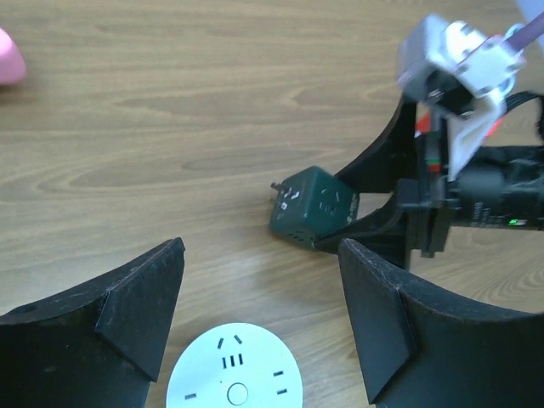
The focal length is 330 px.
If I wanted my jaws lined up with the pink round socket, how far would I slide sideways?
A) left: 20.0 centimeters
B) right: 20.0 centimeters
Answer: A)
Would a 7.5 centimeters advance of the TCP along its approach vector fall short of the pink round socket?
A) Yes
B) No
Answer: A)
